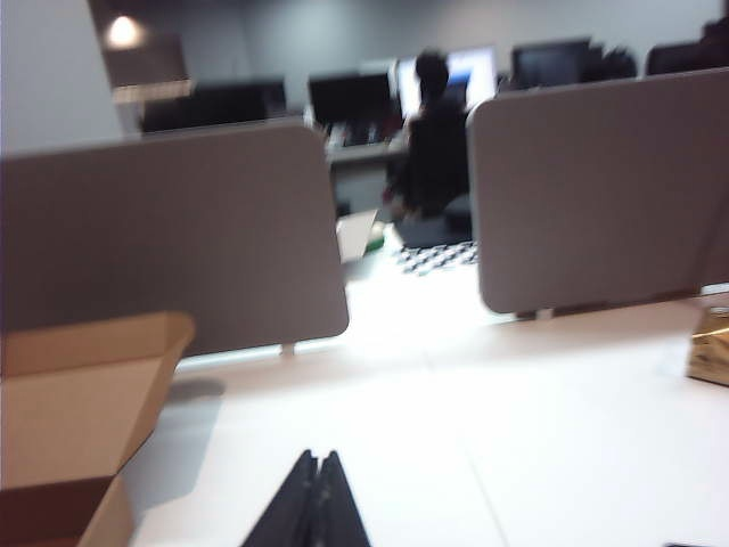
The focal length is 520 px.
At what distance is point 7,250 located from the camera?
2.231ft

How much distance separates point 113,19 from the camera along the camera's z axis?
4.037 meters

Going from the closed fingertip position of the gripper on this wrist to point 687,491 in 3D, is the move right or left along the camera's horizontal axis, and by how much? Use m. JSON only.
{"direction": "right", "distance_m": 0.291}

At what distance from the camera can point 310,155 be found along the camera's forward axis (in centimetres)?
67.7

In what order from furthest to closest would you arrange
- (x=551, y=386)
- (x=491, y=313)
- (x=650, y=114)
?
(x=491, y=313) → (x=650, y=114) → (x=551, y=386)

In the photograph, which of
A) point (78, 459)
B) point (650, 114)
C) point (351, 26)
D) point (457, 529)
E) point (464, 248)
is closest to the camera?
point (457, 529)

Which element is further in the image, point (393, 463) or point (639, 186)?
point (639, 186)

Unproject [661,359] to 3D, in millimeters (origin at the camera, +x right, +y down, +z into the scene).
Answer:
(373, 113, 670)

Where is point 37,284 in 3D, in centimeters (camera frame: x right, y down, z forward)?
(-45.0, 1.7, 70.1)

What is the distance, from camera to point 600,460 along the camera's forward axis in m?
0.510

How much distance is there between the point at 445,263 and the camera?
1.119 meters

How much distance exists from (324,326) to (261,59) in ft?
13.581

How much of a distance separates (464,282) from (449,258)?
0.505ft

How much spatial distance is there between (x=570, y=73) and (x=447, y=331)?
12.072 ft

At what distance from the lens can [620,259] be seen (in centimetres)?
77.6

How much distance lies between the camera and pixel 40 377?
61.9cm

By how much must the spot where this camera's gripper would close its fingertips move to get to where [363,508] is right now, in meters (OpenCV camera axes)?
(0.002, 0.183, 0.388)

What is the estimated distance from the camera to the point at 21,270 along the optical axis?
0.692m

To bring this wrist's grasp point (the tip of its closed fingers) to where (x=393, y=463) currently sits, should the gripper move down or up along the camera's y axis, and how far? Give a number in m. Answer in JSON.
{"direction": "down", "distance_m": 0.161}

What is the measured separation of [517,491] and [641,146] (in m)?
0.499

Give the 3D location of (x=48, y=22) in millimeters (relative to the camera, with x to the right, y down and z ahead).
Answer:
(-788, -609, 1262)

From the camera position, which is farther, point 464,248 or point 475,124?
point 464,248

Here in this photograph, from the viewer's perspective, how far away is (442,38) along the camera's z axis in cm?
434.0

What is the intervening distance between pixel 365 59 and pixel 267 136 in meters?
4.068

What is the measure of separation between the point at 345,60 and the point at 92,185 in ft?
13.434

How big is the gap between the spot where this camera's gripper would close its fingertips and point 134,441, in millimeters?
463
